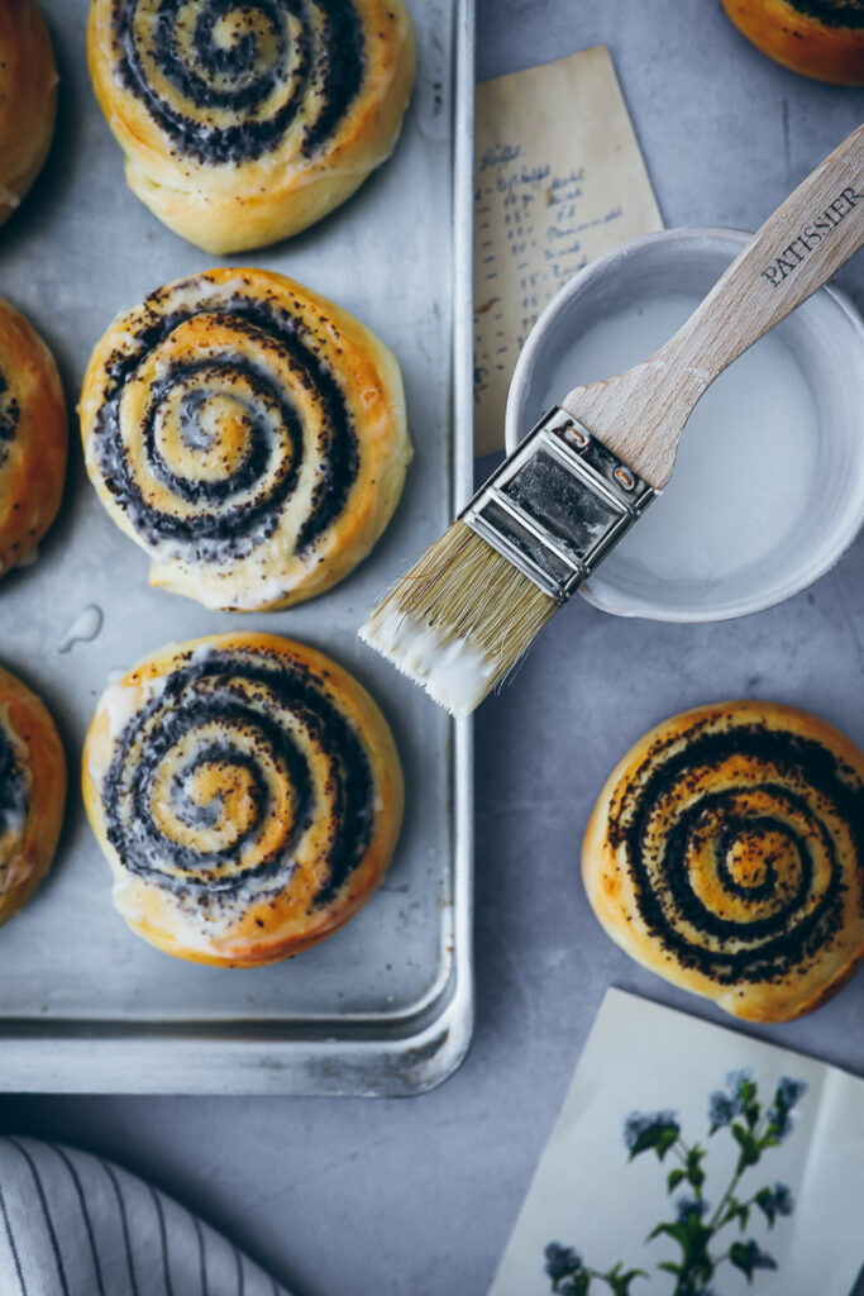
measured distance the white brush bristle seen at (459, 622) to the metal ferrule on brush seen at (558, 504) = 4.2 cm.
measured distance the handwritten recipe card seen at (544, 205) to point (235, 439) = 13.8 cm.
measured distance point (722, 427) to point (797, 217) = 6.7 cm.
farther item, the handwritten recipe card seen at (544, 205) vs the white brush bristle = The handwritten recipe card.
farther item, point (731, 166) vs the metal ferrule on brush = Point (731, 166).
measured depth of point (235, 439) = 42.4 cm.
